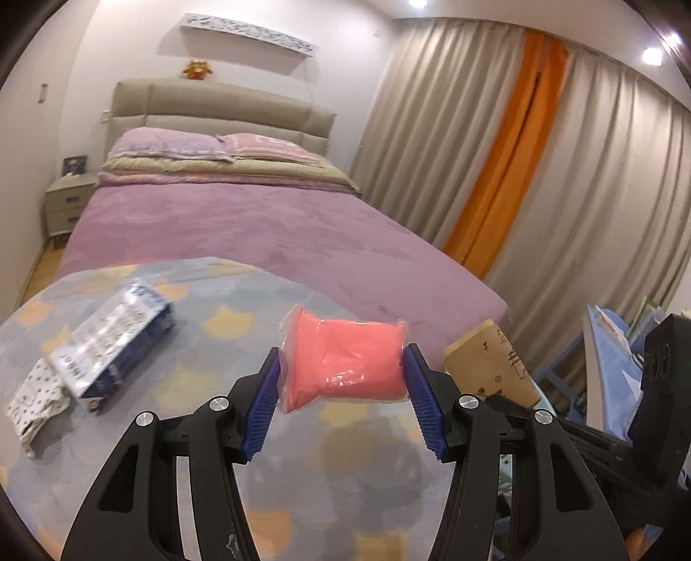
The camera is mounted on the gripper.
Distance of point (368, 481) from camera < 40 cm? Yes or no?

Yes

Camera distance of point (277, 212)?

111.5 cm

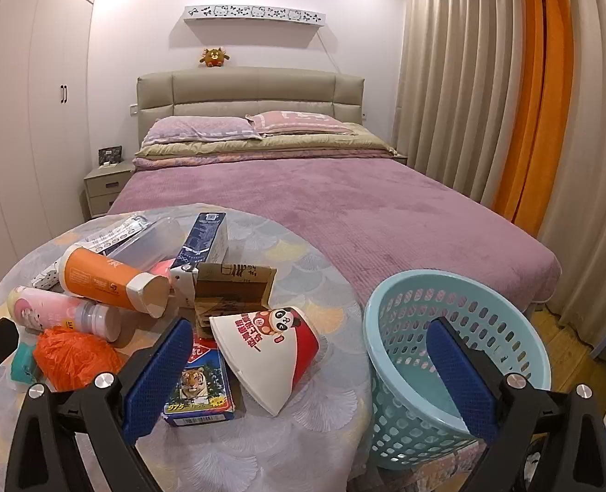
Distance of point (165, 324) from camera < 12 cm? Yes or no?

No

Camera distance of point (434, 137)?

203.0 cm

